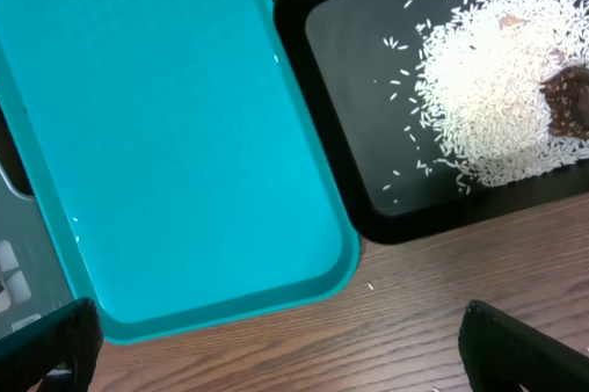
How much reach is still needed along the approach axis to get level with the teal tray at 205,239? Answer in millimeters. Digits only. 214
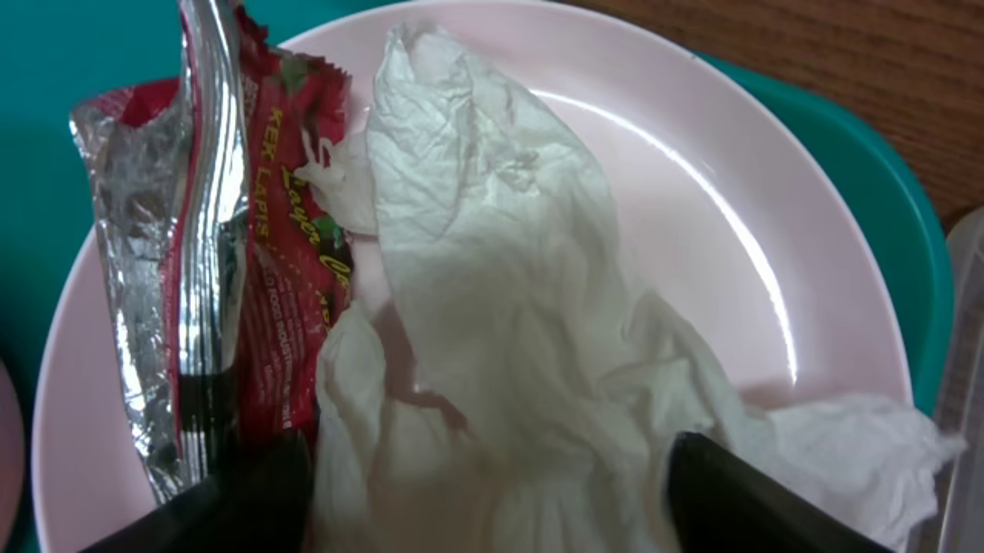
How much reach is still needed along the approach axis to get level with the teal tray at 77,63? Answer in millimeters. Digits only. 83
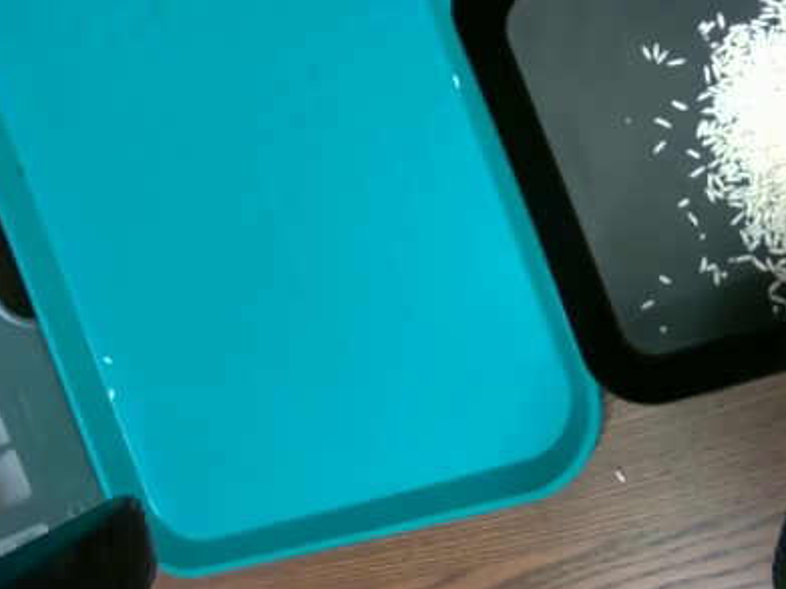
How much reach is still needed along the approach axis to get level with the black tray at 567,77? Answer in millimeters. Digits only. 216
